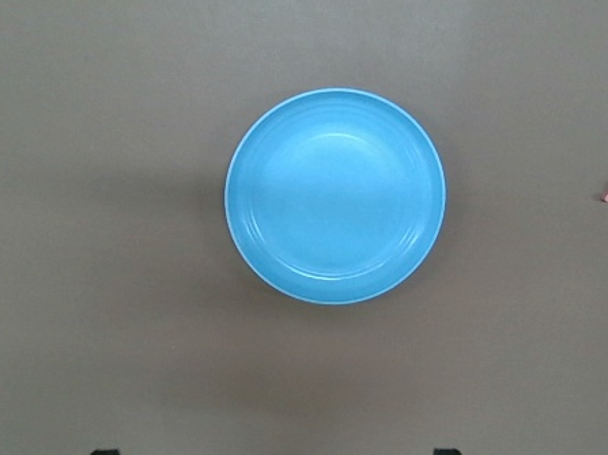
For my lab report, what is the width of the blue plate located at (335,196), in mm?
198
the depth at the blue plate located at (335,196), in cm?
49.0
